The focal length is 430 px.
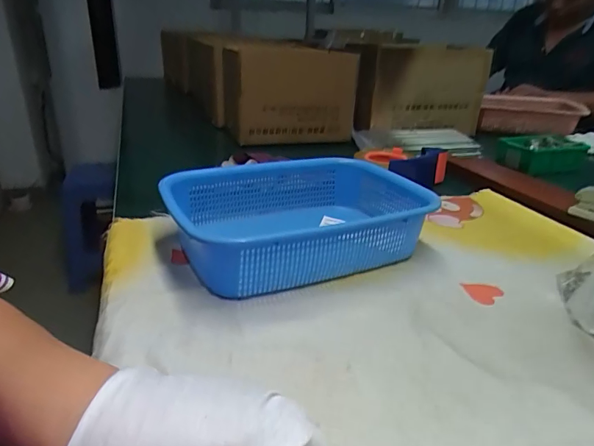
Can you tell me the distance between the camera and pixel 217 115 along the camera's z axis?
1141mm

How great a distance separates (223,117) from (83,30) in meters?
1.343

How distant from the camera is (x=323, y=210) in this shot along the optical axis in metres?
0.629

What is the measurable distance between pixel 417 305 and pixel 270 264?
0.146 metres

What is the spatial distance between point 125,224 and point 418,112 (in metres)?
0.790

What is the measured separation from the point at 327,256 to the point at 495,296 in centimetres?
17.9

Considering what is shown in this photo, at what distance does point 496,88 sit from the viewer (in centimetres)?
178.9

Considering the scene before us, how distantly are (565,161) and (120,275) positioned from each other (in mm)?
848

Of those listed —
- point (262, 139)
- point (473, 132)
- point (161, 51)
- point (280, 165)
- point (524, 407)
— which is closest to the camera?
point (524, 407)

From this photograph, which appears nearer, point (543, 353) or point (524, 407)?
point (524, 407)

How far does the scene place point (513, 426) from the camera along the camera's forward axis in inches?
11.49

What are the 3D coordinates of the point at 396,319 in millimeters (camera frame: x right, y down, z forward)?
(90, 87, 390)

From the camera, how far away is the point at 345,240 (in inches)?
16.96

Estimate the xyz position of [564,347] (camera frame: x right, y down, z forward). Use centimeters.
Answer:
(23.2, 10.7, 37.5)

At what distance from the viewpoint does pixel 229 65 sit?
0.987 m

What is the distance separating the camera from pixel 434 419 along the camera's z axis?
0.971ft

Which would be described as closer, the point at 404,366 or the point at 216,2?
the point at 404,366

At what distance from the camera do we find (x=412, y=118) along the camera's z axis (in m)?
1.099

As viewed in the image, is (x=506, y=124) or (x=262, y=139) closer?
(x=262, y=139)

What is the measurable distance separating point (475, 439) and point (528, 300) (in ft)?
0.680

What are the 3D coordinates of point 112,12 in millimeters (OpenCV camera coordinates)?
(-817, -931, 1922)

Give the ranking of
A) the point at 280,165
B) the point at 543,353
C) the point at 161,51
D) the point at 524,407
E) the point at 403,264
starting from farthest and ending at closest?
the point at 161,51
the point at 280,165
the point at 403,264
the point at 543,353
the point at 524,407

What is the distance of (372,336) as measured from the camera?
371mm
